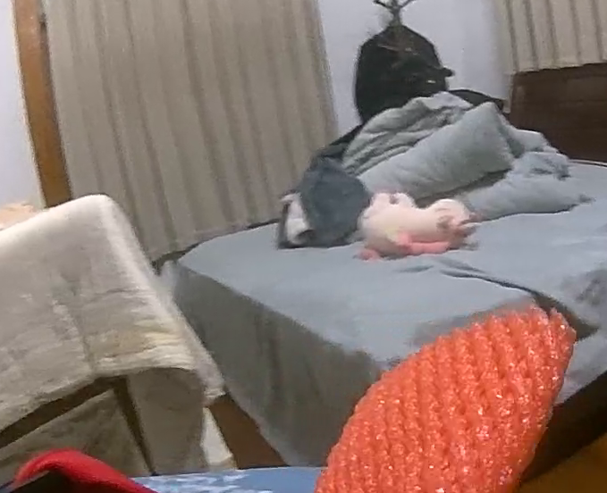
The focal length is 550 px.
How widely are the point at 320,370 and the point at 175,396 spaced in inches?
13.89

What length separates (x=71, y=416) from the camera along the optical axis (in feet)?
6.979

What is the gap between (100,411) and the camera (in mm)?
2084

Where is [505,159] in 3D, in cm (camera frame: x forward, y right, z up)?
(166.8, 61.9, 30.0)

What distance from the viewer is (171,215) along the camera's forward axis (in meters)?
2.810

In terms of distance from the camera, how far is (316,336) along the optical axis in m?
1.063

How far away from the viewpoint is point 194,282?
207.1cm

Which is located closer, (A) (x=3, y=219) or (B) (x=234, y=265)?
(A) (x=3, y=219)

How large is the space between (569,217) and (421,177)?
0.484m

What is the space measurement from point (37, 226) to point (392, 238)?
2.697ft

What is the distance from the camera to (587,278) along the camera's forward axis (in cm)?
104.1

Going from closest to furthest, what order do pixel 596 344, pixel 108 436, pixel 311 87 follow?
pixel 596 344 → pixel 108 436 → pixel 311 87

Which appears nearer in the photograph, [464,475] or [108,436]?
[464,475]

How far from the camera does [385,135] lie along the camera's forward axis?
1.905 meters

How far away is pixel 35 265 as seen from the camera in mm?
776

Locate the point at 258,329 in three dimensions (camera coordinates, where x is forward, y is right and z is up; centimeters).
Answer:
(143.4, -11.8, -21.2)

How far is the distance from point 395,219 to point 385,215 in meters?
0.036

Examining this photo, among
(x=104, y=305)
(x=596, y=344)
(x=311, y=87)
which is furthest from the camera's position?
(x=311, y=87)

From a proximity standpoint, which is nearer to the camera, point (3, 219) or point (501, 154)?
point (3, 219)

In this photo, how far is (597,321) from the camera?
1.048 meters

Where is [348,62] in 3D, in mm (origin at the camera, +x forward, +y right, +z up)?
(3208, 212, 1121)

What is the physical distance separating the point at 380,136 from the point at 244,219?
123.3 cm

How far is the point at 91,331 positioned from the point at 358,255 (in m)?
0.817
